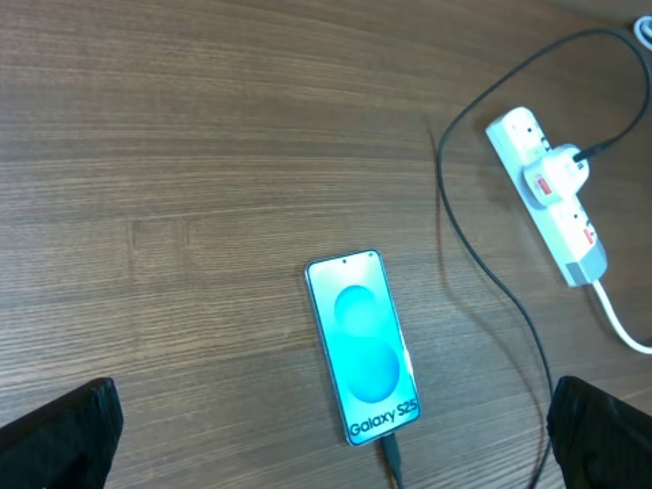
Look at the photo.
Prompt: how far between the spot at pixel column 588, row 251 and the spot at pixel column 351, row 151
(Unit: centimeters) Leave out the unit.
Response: 29.1

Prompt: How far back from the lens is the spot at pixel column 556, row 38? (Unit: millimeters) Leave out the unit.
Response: 575

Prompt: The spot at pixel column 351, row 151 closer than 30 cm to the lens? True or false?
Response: False

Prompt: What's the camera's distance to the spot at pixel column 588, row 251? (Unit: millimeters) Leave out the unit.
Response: 473

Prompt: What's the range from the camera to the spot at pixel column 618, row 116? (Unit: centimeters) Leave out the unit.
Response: 60.2

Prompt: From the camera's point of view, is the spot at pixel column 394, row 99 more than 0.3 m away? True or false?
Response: True

